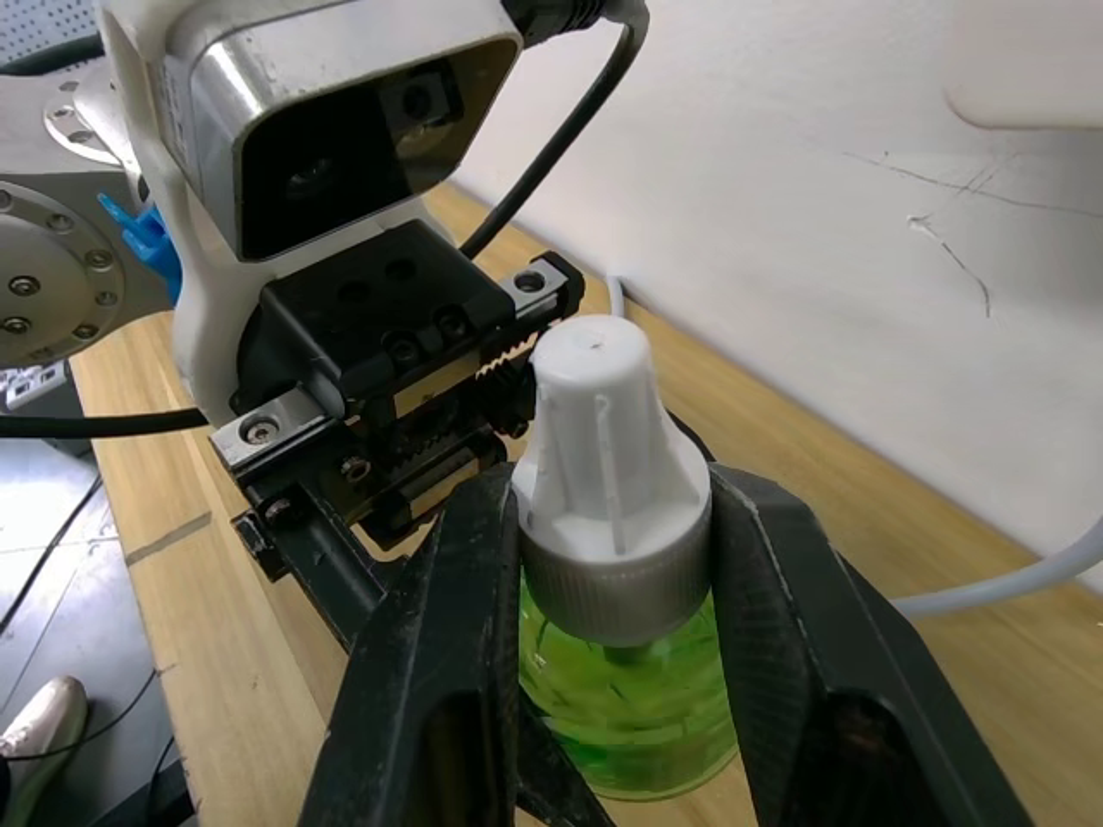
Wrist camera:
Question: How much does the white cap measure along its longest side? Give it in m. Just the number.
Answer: 0.043

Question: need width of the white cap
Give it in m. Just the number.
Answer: 0.026

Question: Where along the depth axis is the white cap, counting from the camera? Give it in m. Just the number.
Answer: 0.080

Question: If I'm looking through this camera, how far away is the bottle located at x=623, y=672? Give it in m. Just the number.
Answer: 0.096

